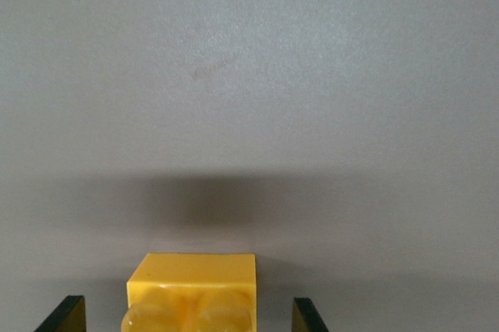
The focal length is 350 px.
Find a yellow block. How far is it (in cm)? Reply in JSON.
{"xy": [196, 299], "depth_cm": 16.4}
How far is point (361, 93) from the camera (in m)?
0.18
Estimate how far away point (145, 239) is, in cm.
20.1
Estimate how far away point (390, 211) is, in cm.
18.7
